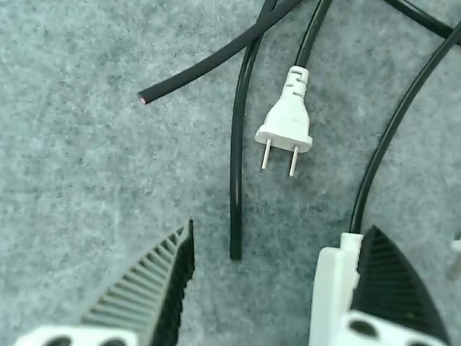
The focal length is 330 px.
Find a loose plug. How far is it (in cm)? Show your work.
Location: (286, 125)
Edges: (269, 111), (308, 131)
Apparent span = sqrt((308 - 269)**2 + (131 - 111)**2) = 44 px
Actual span ~ 1.8 cm
Distance = focal length * actual span / apparent span = 330 * 1.8 / 44 = 13.5 cm
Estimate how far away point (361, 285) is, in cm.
9.3
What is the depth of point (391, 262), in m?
0.10
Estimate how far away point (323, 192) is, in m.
0.15
